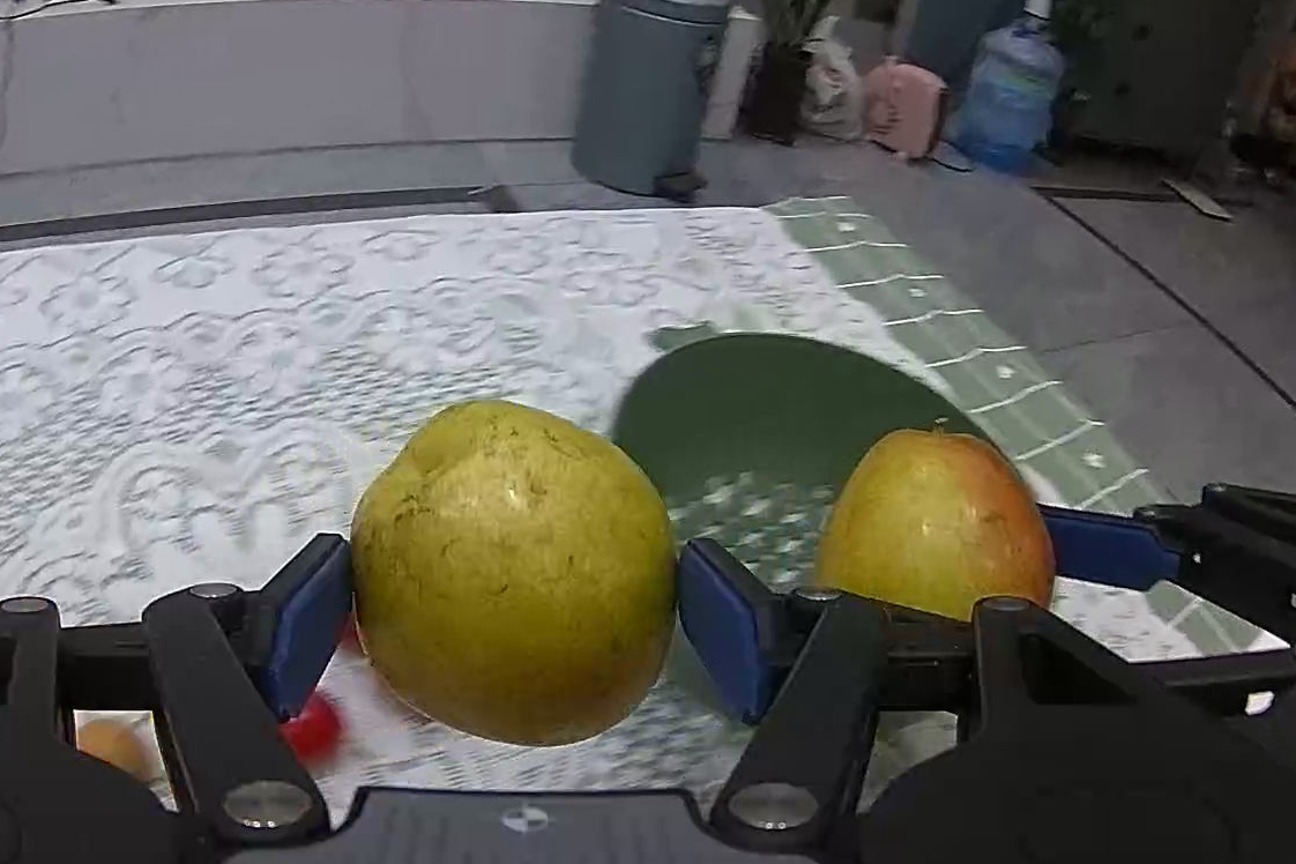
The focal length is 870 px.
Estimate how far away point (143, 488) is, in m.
0.37
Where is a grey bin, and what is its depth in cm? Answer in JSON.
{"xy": [656, 43], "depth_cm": 146.9}
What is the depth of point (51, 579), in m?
0.32
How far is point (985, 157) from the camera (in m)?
2.17
